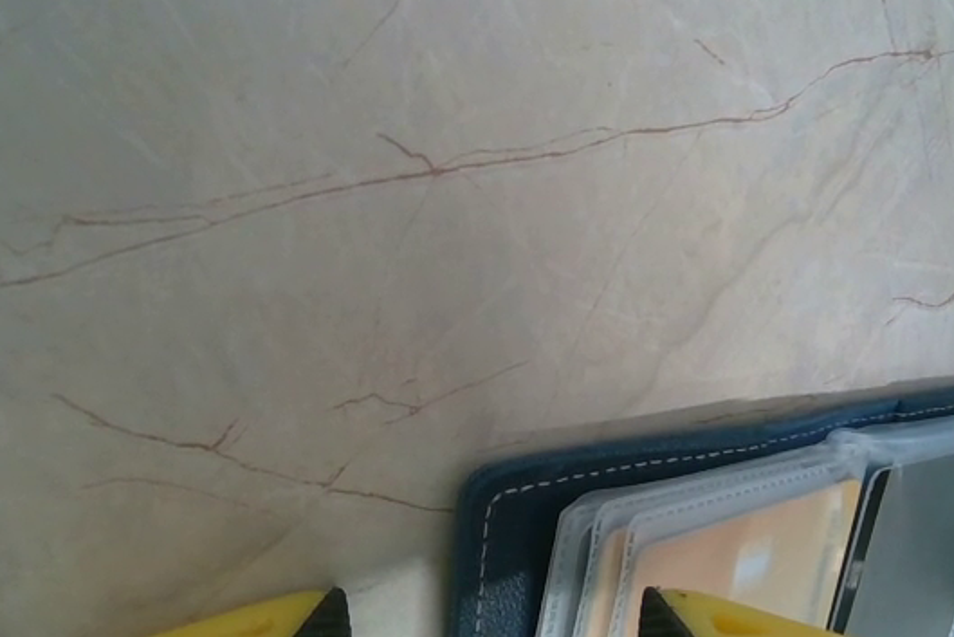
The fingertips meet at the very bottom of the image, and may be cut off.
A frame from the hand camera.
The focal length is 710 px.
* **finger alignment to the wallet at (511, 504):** 0.2 centimetres right, 1.3 centimetres up
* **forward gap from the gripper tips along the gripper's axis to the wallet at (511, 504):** 0.9 centimetres
